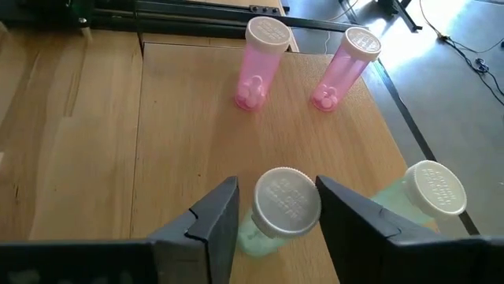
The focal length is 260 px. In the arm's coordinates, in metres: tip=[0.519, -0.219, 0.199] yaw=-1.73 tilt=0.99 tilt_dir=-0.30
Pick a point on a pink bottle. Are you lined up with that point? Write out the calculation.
Pink bottle: pixel (359, 50)
Going straight down, the gripper lands at: (282, 185)
Gap right in the picture ≈ 0.051 m
Gap up in the picture ≈ 0.091 m
Picture right, in the arm's axes = (cos(yaw), sin(yaw)) = (cos(-1.73), sin(-1.73)) = (-0.159, -0.987)
Picture up, in the arm's axes = (-sin(yaw), cos(yaw)) = (0.987, -0.159)
Move = gap right · picture right + gap up · picture up = 0.051 · (-0.159, -0.987) + 0.091 · (0.987, -0.159) = (0.082, -0.065) m
New position = tip + move = (0.519, -0.219) + (0.082, -0.065) = (0.601, -0.284) m
Distance to move = √(0.082² + (-0.065)²) = 0.105 m
Lined up (within 0.02 m)? 0.105 ≥ 0.02, so no
